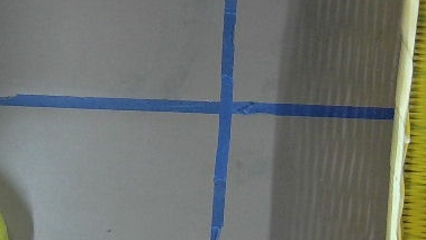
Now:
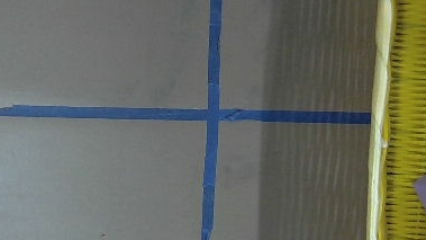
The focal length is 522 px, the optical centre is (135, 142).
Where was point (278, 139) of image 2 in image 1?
[292, 134]
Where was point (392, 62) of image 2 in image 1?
[414, 55]
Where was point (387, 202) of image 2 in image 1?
[404, 200]
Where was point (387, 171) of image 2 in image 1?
[405, 168]
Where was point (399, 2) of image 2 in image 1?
out of view
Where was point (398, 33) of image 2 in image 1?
[419, 25]
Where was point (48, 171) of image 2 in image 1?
[53, 164]
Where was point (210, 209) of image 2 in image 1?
[221, 205]
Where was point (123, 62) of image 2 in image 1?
[132, 51]
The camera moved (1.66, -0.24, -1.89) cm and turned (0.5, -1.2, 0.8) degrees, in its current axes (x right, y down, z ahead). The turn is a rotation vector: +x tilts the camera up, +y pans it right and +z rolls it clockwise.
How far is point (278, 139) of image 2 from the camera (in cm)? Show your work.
In image 1: (292, 134)
Lens distortion: small
Corrected for the turn = (292, 134) rotated by (-0.5, 1.2, -0.8) degrees = (304, 136)
Parallax in x = 304 − 278 = 26 px
Pixels from centre = 304 − 135 = 169 px
Depth = (focal length × move right − pixels from centre × move ahead) / parallax = (522 × 1.66 − 169 × (-1.89)) / 26 = (866.52 − (-319.41)) / 26 = 1185.93 / 26 = 45.6 cm
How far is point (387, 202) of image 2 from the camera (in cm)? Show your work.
In image 1: (404, 200)
Lens distortion: small
Corrected for the turn = (404, 200) rotated by (-0.5, 1.2, -0.8) degrees = (419, 201)
Parallax in x = 419 − 387 = 32 px
Pixels from centre = 419 − 135 = 284 px
Depth = (focal length × move right − pixels from centre × move ahead) / parallax = (522 × 1.66 − 284 × (-1.89)) / 32 = (866.52 − (-536.76)) / 32 = 1403.28 / 32 = 43.9 cm
